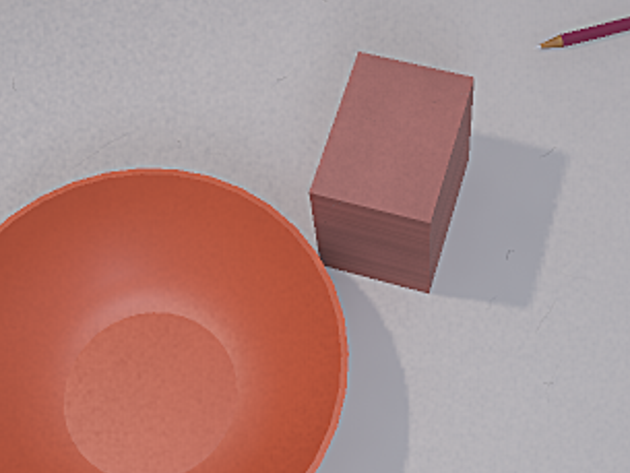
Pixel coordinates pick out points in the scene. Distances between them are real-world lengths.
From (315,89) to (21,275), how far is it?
0.177 m

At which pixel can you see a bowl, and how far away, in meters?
(133,376), 0.615 meters

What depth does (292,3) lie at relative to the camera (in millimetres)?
702

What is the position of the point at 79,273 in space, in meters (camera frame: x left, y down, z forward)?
(0.111, 0.017, 0.626)

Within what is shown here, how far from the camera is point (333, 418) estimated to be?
1.815 ft

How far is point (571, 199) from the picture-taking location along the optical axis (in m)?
0.643

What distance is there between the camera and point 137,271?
0.630 m

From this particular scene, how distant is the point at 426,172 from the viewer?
56.8cm

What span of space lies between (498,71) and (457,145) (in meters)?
0.103

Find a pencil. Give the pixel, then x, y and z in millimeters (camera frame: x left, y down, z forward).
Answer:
(628, 23), at (-158, -107, 674)

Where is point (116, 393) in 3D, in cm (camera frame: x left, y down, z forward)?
(9.1, 7.2, 61.3)

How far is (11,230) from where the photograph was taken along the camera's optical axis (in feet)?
1.979

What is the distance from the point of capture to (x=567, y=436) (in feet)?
1.952

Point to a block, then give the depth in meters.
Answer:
(393, 170), 0.569 meters

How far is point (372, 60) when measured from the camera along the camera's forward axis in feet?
1.947
